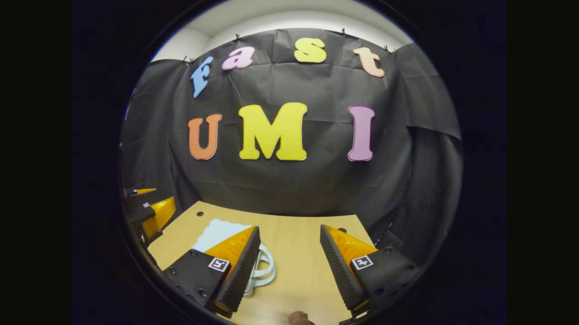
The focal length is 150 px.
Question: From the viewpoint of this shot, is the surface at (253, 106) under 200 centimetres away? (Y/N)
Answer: Y

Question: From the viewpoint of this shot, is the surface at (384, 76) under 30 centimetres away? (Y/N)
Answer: N

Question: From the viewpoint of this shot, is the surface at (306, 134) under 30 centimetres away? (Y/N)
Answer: N

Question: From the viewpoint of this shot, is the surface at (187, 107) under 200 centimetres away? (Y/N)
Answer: Y

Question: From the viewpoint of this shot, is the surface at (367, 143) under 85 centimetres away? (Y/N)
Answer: Y

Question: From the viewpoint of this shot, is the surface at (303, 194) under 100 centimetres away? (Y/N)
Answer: Y

